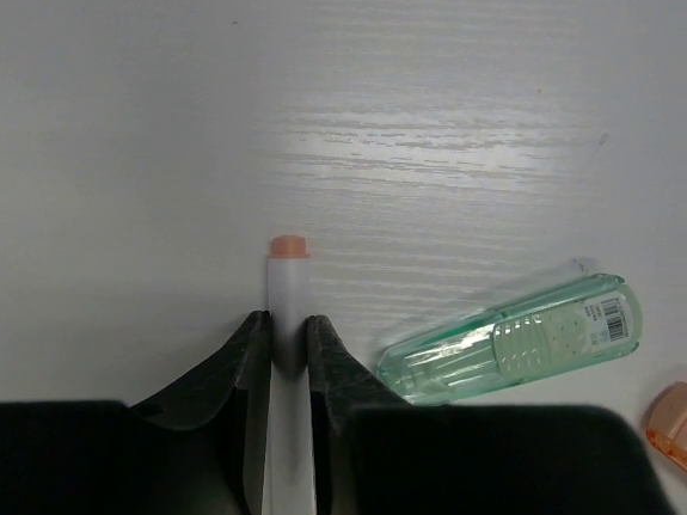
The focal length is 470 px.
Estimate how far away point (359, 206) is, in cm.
14.9
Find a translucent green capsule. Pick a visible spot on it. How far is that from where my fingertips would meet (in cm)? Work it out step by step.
Where the fingertips would meet: at (289, 323), depth ≈ 14.9 cm
Translucent green capsule: at (514, 337), depth ≈ 14.2 cm
Ahead = object depth - fingertip depth = 14.2 - 14.9 = -0.7 cm
Right of the fingertips ≈ 6.9 cm
Down from the fingertips ≈ 0.4 cm
Straight-line distance = sqrt(ahead^2 + right^2 + down^2) = sqrt((-0.7)^2 + 6.9^2 + 0.4^2) = 6.9 cm
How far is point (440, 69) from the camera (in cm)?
14.9
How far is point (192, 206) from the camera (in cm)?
14.7
